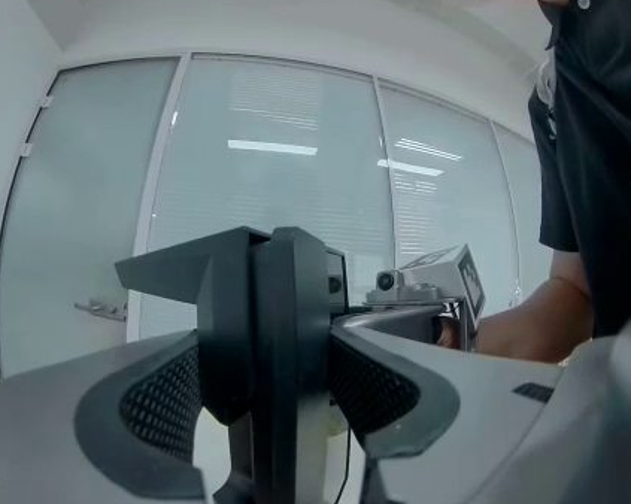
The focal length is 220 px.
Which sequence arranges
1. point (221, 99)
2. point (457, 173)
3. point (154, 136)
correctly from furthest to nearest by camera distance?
1. point (457, 173)
2. point (221, 99)
3. point (154, 136)

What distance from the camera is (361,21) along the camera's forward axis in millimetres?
1206

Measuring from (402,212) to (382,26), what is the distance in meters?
1.562

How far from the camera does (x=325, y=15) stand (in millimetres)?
1122

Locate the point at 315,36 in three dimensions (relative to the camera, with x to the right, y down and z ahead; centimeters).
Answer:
(6.6, -136.8, 107.0)

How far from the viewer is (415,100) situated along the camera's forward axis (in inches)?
48.13

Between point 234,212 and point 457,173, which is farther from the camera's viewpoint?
point 457,173

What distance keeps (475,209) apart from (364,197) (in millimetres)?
758

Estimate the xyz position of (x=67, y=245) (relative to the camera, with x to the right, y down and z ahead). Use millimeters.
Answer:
(-1088, 15, 643)

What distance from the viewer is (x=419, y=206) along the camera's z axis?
112.8cm

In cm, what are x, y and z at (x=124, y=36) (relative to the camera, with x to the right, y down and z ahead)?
(-116.3, -136.5, 70.2)

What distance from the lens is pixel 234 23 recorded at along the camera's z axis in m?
0.924

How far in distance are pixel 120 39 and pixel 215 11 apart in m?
0.681

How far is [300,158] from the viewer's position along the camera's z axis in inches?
38.68

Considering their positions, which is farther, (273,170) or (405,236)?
(405,236)

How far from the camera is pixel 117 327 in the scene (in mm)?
704

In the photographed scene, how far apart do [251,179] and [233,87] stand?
0.545m

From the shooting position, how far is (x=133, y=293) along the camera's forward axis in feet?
2.325

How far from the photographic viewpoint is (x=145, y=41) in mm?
748

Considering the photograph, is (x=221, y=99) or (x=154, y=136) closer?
(x=154, y=136)

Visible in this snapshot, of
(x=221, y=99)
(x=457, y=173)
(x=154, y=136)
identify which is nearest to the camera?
(x=154, y=136)

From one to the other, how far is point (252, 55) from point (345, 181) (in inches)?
35.25

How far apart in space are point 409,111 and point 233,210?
1194 mm
